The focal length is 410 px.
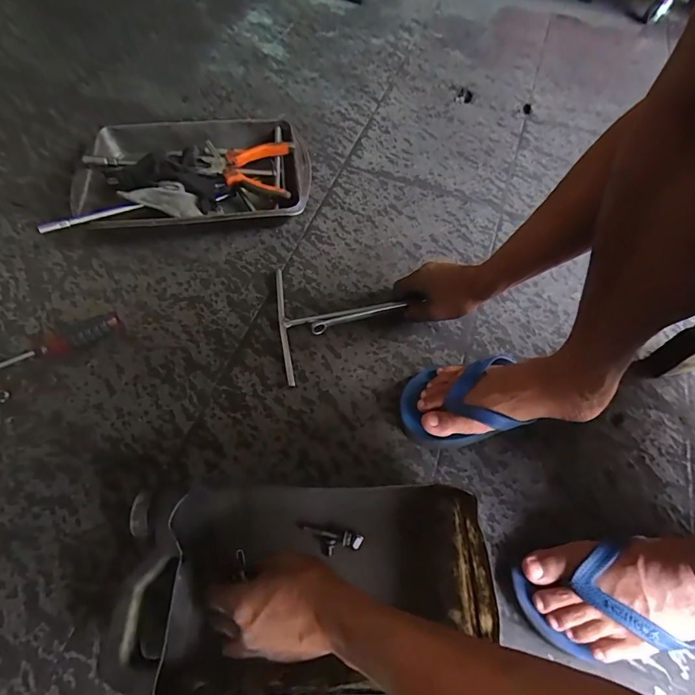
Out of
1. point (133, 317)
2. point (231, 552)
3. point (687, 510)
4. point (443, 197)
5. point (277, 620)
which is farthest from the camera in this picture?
point (443, 197)

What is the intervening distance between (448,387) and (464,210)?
364mm

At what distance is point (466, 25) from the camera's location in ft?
3.238

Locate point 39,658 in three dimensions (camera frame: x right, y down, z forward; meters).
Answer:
(-0.296, 0.299, 0.394)

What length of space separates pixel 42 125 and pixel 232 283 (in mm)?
557

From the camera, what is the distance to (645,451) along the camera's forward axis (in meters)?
0.515

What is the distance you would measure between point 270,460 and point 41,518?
0.255 m

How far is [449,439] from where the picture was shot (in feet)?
1.596

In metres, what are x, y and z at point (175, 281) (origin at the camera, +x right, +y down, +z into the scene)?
(-0.259, -0.099, 0.617)

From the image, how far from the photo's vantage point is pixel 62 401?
517 millimetres

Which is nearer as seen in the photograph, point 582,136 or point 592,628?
point 592,628

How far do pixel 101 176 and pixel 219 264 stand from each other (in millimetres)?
241

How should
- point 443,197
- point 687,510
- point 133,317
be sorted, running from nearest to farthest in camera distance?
point 687,510
point 133,317
point 443,197

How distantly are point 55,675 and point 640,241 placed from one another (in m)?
0.627

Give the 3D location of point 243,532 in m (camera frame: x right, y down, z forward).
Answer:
(-0.113, 0.201, 0.445)

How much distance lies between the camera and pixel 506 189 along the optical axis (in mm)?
742

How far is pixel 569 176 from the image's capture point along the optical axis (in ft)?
1.383

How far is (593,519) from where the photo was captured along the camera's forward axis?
0.472 m

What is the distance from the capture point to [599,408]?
497 millimetres

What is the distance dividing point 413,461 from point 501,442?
11.3cm

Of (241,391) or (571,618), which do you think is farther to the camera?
(241,391)

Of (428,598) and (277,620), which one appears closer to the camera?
(277,620)

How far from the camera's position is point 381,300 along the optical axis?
23.96 inches
